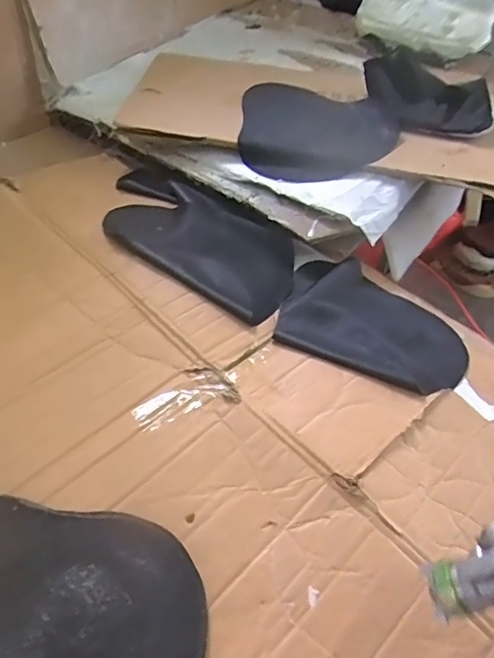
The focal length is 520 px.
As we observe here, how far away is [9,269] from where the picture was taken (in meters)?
0.81

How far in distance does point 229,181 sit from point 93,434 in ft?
1.75

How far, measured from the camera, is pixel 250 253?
880 mm

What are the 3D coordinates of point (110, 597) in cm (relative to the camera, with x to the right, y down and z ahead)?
(-13.9, 27.3, 52.9)

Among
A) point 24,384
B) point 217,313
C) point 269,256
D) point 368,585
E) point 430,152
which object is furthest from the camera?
point 430,152

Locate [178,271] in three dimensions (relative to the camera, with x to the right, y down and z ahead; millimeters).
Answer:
(-109, -93, 823)

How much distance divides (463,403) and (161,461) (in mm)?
425

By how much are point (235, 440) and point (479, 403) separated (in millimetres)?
366

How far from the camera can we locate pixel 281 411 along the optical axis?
0.68 metres

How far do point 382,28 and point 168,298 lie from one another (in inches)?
36.10

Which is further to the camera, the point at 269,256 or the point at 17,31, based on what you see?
the point at 17,31

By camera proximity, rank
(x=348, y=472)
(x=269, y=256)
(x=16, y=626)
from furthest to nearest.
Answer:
(x=269, y=256), (x=348, y=472), (x=16, y=626)

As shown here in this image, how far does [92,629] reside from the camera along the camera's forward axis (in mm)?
513

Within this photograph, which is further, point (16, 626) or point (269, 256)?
point (269, 256)

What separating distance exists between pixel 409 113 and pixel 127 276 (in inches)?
25.85

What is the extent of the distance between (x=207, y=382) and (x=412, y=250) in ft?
1.73

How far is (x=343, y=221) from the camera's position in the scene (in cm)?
88.4

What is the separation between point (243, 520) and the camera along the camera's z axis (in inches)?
23.70

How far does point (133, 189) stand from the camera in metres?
0.97

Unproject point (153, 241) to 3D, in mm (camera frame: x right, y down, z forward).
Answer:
(-156, -147, 863)

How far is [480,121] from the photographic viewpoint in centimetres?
99.0

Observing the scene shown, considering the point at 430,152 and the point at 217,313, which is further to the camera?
the point at 430,152

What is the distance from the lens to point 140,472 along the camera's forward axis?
0.62 m
